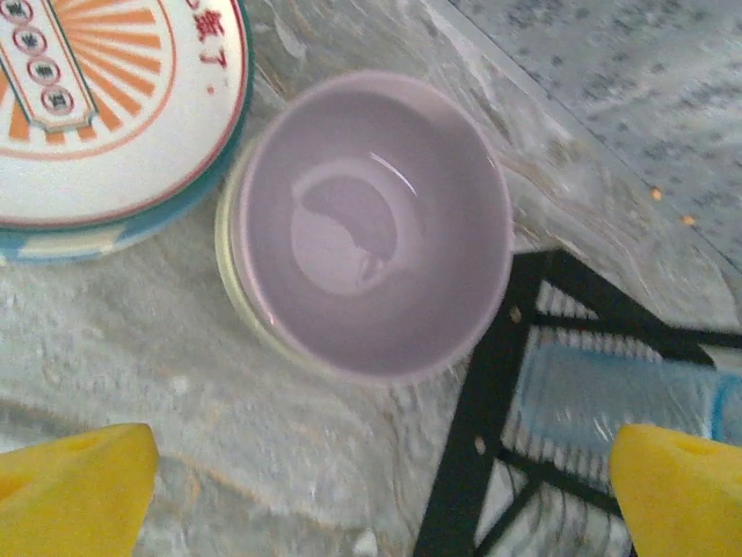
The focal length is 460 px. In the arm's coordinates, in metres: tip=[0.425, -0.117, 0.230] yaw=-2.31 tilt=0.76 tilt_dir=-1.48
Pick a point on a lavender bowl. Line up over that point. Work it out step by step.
Lavender bowl: pixel (372, 215)
Where the gripper would land: (193, 366)
Offset right in the picture ≈ 0.089 m
Offset up in the picture ≈ 0.091 m
Picture right, in the arm's axes = (cos(yaw), sin(yaw)) = (cos(-2.31), sin(-2.31)) = (-0.674, -0.739)
Picture up, in the arm's axes = (-sin(yaw), cos(yaw)) = (0.739, -0.674)
Move = offset right × picture right + offset up × picture up = 0.089 × (-0.674, -0.739) + 0.091 × (0.739, -0.674) = (0.007, -0.127) m
Target = tip + move = (0.425, -0.117) + (0.007, -0.127) = (0.432, -0.244) m
Length of the move = √(0.007² + (-0.127)²) = 0.127 m
Lined up before the move (within 0.02 m)? 0.127 ≥ 0.02, so no
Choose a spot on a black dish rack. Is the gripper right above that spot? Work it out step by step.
Black dish rack: pixel (560, 513)
Where the gripper would land: (193, 366)
Offset right in the picture ≈ 0.338 m
Offset up in the picture ≈ -0.159 m
Picture right, in the arm's axes = (cos(yaw), sin(yaw)) = (cos(-2.31), sin(-2.31)) = (-0.674, -0.739)
Picture up, in the arm's axes = (-sin(yaw), cos(yaw)) = (0.739, -0.674)
Move = offset right × picture right + offset up × picture up = 0.338 × (-0.674, -0.739) + (-0.159) × (0.739, -0.674) = (-0.345, -0.143) m
Target = tip + move = (0.425, -0.117) + (-0.345, -0.143) = (0.080, -0.260) m
Length of the move = √((-0.345)² + (-0.143)²) = 0.373 m
Lined up (within 0.02 m)? 0.373 ≥ 0.02, so no
